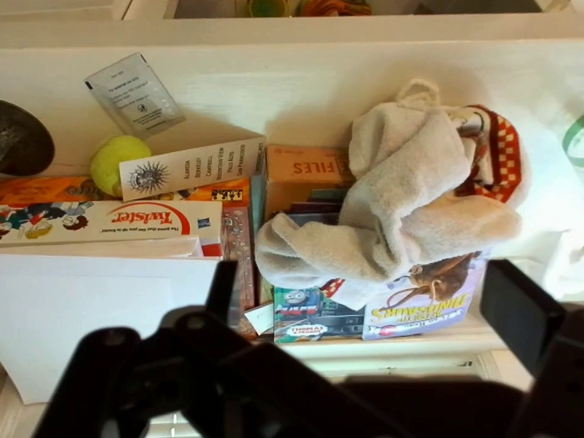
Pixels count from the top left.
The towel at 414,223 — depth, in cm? The towel at 414,223 sits about 42.4 centimetres away.
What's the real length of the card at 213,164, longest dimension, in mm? Around 146 millimetres, longest side.
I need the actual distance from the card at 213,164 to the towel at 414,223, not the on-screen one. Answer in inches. Looks like 8.1 inches.
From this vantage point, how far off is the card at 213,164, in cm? Looks like 46.4 centimetres.
